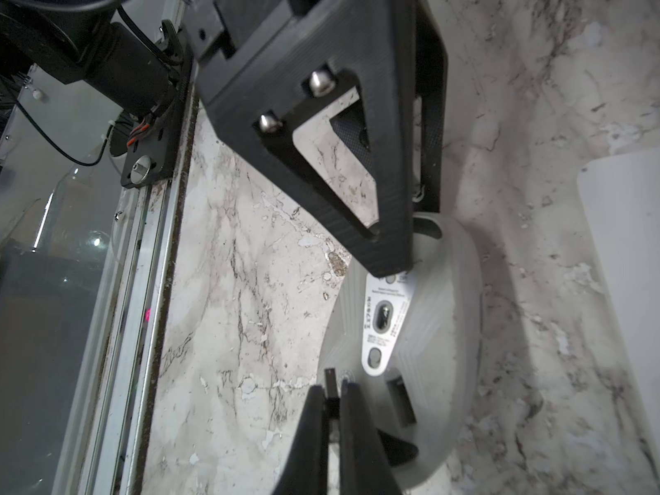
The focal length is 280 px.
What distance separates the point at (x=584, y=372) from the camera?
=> around 11.5 centimetres
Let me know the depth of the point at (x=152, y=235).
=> around 26.1 centimetres
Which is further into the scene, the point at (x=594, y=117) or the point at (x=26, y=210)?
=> the point at (x=26, y=210)
